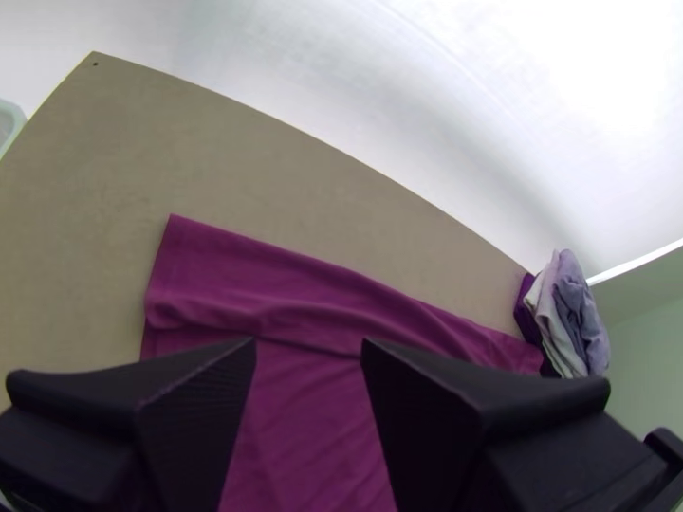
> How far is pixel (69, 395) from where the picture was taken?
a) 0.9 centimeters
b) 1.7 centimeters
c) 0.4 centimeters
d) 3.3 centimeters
d
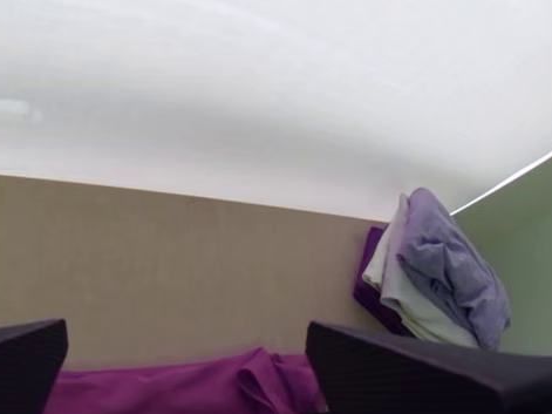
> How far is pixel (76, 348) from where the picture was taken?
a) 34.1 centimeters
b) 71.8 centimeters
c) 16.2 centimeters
a
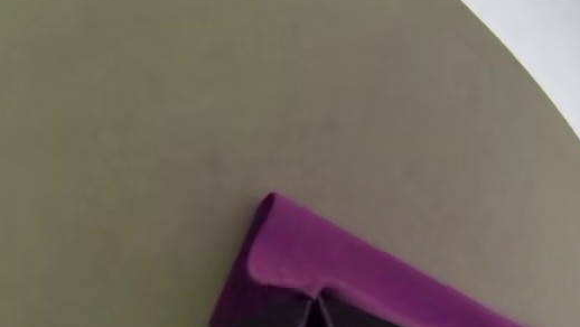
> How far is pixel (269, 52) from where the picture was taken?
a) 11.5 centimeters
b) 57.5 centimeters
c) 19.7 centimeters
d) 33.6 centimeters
c
